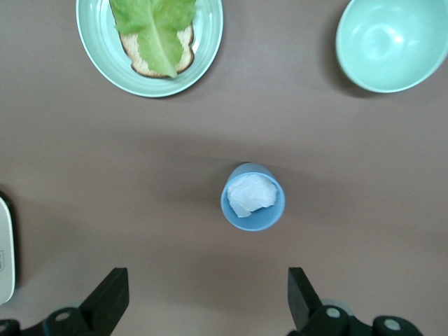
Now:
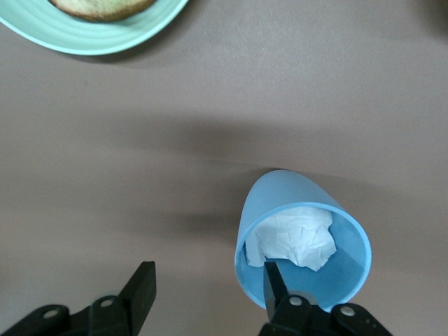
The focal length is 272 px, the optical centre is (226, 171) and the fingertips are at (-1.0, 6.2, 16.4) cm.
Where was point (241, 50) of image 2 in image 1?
[233, 94]
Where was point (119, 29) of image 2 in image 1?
[167, 82]
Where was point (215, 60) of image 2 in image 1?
[219, 99]
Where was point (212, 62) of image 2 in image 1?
[217, 100]
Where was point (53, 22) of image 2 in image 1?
[132, 78]
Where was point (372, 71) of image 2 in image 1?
[304, 106]
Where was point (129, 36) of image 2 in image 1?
[173, 86]
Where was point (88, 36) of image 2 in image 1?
[150, 85]
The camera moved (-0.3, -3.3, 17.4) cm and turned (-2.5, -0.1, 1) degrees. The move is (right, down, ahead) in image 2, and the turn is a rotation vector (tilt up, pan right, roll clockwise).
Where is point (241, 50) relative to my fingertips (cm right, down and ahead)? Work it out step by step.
Match in image 1: (233, 94)
Lens distortion: small
Corrected for the turn = (233, 94) rotated by (2.5, 0.1, -1) degrees = (232, 81)
Shift in y = 81 - 50 = 31 px
Pixels from centre = 81 - 171 = -90 px
Depth = (focal length * move down - pixels from centre * move ahead) / shift = (272 * (-3.3) - (-90) * 17.4) / 31 = (-897.6 - (-1566)) / 31 = 668.4 / 31 = 21.6 cm
Right of the camera = (x - centre x) * depth / focal length = (241 - 226) * 21.6 / 272 = 1.2 cm
Down from the camera = (y - centre y) * depth / focal length = (50 - 171) * 21.6 / 272 = -9.6 cm
Offset = (right, down, depth) - fingertips = (1.2, -9.6, 21.6) - (-1.0, 6.2, 16.4) = (2.2, -15.8, 5.2) cm
Between the fingers? no
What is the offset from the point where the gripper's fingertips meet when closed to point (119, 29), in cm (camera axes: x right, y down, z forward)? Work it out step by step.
Match in image 1: (167, 82)
Lens distortion: small
Corrected for the turn = (167, 82) rotated by (2.5, 0.1, -1) degrees = (165, 70)
Shift in x = 165 - 119 = 46 px
Pixels from centre = 165 - 226 = -61 px
Depth = (focal length * move right - pixels from centre * move ahead) / shift = (272 * (-0.3) - (-61) * 17.4) / 46 = (-81.6 - (-1061.4)) / 46 = 979.8 / 46 = 21.3 cm
Right of the camera = (x - centre x) * depth / focal length = (119 - 226) * 21.3 / 272 = -8.4 cm
Down from the camera = (y - centre y) * depth / focal length = (29 - 171) * 21.3 / 272 = -11.1 cm
Offset = (right, down, depth) - fingertips = (-8.4, -11.1, 21.3) - (-1.0, 6.2, 16.4) = (-7.4, -17.3, 4.9) cm
Between the fingers? no
